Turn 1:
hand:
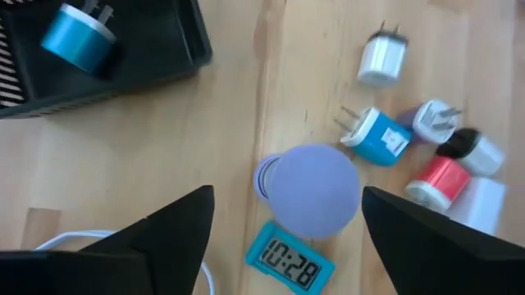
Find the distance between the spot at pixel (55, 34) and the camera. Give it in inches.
Roughly 7.2 inches
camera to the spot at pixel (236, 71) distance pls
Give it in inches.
Roughly 9.9 inches
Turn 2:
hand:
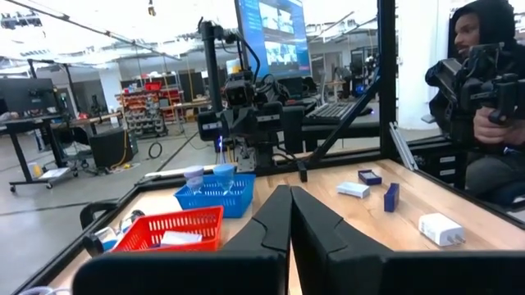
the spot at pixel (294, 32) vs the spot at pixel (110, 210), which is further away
The spot at pixel (294, 32)
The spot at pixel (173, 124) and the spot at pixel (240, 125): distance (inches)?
Roughly 153.9 inches
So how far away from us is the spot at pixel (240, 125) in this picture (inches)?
Roughly 21.0 inches
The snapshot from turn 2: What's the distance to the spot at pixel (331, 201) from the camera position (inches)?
Roughly 20.4 inches
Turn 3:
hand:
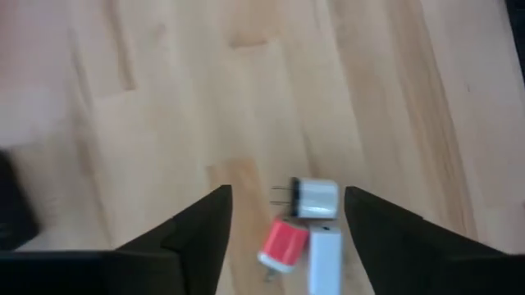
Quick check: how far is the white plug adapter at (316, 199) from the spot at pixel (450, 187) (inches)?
Roughly 5.4 inches
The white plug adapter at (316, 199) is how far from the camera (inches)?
Roughly 8.9 inches
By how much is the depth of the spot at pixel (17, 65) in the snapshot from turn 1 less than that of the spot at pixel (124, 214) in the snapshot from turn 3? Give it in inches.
2.0 inches
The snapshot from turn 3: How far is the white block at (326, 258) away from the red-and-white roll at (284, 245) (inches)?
Roughly 1.4 inches
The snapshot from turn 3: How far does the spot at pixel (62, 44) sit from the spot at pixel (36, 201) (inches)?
Roughly 6.4 inches
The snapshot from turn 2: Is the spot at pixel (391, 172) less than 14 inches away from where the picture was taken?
Nope
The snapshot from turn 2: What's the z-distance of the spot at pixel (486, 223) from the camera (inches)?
Roughly 15.5 inches
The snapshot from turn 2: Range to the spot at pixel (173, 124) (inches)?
Roughly 164.1 inches
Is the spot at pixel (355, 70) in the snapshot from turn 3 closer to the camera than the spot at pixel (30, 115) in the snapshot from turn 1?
Nope
